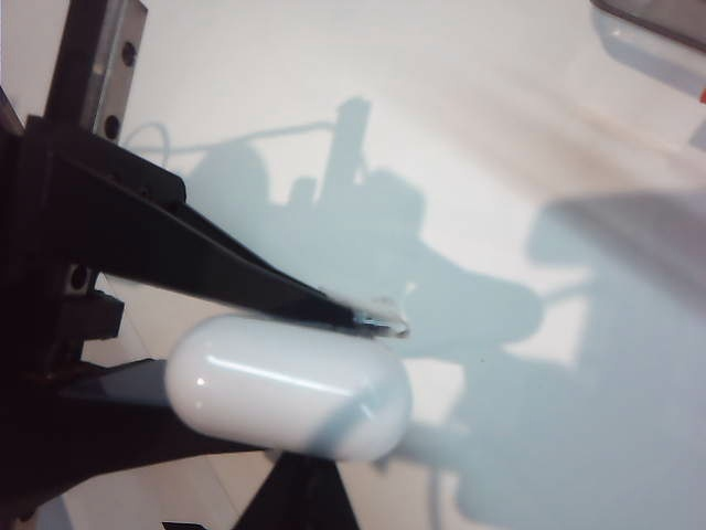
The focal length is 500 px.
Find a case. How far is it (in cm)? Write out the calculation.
Position in the image: (288, 387)
Edge pixels: (167, 365), (411, 410)
Apparent size = sqrt((411 - 167)^2 + (410 - 365)^2) = 248 px
Real size ≈ 4.3 cm
Depth = focal length * real size / apparent size = 500 * 4.3 / 248 = 8.7 cm
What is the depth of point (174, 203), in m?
0.152
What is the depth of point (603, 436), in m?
0.174
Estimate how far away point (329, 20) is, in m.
0.278
